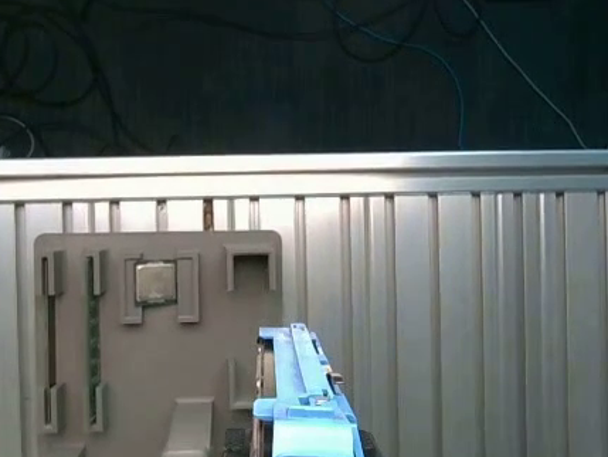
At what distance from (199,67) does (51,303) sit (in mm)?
948

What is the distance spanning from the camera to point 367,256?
0.499 m

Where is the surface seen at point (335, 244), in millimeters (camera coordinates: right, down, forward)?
(27, 14, 495)

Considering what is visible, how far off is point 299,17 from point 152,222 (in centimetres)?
98.6

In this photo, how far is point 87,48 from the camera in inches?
49.52

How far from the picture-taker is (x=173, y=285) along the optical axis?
1.518 ft

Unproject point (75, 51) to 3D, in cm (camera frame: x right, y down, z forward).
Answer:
(-52.4, -40.5, 125.5)

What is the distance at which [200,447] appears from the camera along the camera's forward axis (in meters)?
0.342

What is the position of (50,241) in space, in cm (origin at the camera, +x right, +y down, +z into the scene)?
(-21.2, 1.1, 45.6)

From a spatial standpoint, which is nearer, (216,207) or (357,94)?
(216,207)

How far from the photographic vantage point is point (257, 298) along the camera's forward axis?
476 mm

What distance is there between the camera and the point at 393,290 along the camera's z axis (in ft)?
1.645

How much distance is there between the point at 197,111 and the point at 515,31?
792 millimetres

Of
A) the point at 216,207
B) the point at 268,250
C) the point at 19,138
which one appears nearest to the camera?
the point at 268,250

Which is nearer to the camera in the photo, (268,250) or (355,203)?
(268,250)

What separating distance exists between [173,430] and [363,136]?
1.045 meters

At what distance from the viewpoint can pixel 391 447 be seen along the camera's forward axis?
19.63 inches

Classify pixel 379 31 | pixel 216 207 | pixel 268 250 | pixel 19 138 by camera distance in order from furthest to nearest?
1. pixel 379 31
2. pixel 19 138
3. pixel 216 207
4. pixel 268 250

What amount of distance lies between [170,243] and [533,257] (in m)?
0.324

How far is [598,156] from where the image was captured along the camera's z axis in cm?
52.3

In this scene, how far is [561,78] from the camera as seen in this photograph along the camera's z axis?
1.405 metres

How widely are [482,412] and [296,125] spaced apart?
92.4 centimetres

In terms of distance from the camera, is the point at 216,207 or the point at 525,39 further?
the point at 525,39
